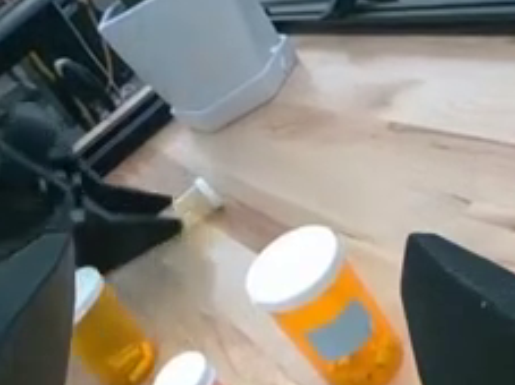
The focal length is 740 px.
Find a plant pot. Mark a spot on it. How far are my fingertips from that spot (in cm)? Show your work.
Where the fingertips would meet: at (233, 254), depth ≈ 10.9 cm
Plant pot: at (196, 39), depth ≈ 64.8 cm
Ahead = object depth - fingertip depth = 64.8 - 10.9 = 53.9 cm
Right of the fingertips ≈ 2.0 cm
Down from the fingertips ≈ -9.8 cm
Distance = √(ahead² + right² + down²) = √(53.9² + 2.0² + (-9.8)²) = 54.8 cm
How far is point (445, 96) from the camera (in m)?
0.484
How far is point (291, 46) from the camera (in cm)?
71.3
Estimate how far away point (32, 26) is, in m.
1.336
